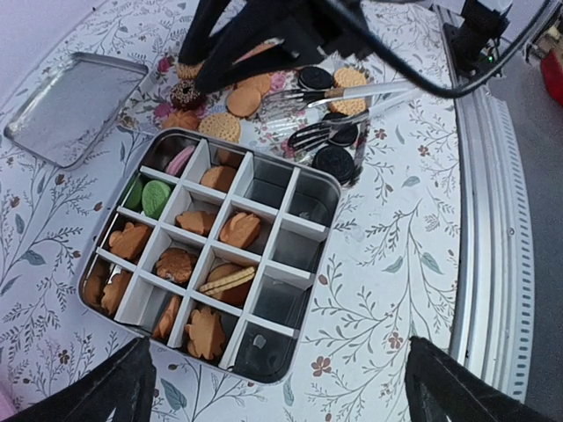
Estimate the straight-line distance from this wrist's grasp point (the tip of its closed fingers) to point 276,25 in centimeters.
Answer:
13.8

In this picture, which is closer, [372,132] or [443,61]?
[372,132]

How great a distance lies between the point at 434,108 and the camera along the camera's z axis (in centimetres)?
39.3

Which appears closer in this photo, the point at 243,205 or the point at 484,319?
the point at 243,205

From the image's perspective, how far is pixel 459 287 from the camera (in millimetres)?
284

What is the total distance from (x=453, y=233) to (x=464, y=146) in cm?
14.6

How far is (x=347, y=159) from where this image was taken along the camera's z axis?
1.042 feet

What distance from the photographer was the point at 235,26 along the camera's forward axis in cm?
13.0

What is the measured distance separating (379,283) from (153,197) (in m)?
0.232

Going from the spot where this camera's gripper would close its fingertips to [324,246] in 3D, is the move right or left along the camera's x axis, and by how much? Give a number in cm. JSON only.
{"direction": "right", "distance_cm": 3.5}

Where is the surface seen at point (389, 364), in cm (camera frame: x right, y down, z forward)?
(10.5, 15.0, 24.7)

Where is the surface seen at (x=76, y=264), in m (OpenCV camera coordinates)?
(-0.207, 0.059, 0.257)

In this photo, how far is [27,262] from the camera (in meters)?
0.249

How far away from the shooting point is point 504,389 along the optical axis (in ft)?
0.764

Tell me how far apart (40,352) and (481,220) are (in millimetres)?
529

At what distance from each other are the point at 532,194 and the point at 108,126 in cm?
61.1

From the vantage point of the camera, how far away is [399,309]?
0.886 feet

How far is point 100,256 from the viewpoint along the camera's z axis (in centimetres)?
21.9

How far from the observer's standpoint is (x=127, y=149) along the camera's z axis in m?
0.317

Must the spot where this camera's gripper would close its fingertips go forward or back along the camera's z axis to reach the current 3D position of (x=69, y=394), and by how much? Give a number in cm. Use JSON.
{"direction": "back", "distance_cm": 4.1}

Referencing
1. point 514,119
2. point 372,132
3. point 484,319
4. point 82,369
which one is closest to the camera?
point 82,369

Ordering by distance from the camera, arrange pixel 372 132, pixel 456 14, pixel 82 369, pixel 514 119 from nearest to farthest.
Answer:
pixel 82 369
pixel 372 132
pixel 514 119
pixel 456 14

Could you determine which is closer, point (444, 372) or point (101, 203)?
point (444, 372)

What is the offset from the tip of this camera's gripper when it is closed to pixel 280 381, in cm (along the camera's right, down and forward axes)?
(0.1, 7.0, 9.3)

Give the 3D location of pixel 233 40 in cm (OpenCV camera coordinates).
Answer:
(-2.3, -8.3, 13.3)

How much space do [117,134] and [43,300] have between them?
0.695ft

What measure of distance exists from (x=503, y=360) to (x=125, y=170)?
0.488 metres
